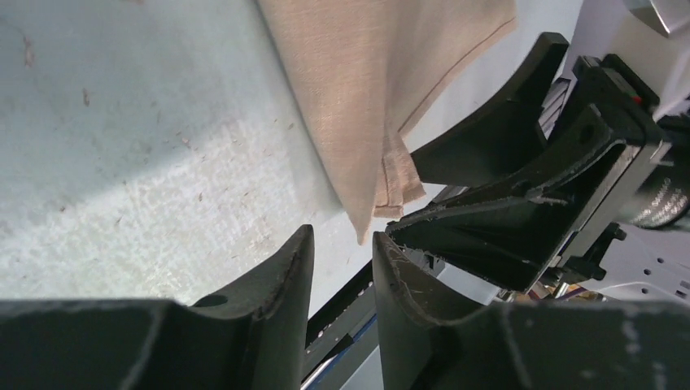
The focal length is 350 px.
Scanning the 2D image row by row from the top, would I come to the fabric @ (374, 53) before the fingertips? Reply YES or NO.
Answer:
YES
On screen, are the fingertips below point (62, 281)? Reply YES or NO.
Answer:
NO
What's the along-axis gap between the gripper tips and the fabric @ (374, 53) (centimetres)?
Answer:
8.2 cm
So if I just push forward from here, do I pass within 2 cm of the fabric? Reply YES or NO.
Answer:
NO
